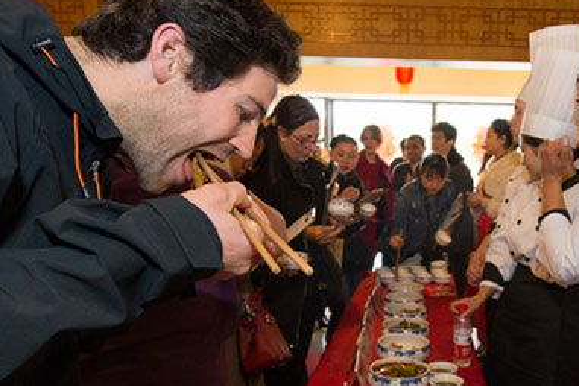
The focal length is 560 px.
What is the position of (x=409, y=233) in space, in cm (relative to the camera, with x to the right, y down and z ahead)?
(110, 36, 494)

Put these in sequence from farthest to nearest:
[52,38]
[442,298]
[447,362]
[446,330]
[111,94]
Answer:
[442,298], [446,330], [447,362], [111,94], [52,38]

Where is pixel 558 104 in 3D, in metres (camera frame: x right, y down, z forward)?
(1.21, -0.41, 2.36)

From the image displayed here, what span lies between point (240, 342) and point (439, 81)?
300 inches

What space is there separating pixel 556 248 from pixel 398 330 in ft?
2.91

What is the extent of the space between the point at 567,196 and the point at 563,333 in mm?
578

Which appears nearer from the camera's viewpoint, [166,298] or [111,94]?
[111,94]

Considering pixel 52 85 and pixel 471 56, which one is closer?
pixel 52 85

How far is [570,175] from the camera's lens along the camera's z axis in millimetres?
2183

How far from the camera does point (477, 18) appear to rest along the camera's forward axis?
15.7 feet

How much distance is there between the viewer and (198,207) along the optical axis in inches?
32.2

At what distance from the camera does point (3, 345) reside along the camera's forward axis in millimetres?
617

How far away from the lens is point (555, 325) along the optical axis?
217 centimetres

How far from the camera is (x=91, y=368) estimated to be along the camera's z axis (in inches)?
55.4

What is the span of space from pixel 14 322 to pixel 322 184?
2.73 metres

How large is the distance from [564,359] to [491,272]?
31.1 inches

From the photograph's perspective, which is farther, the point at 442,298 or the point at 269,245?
the point at 442,298

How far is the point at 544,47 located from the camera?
2.53 m

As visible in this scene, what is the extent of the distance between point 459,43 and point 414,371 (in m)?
3.69

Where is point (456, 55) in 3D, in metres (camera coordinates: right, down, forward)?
(1.48, -1.20, 4.86)

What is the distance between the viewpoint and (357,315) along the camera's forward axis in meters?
3.15

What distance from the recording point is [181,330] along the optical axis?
58.0 inches

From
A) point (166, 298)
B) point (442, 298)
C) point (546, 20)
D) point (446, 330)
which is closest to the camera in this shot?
point (166, 298)
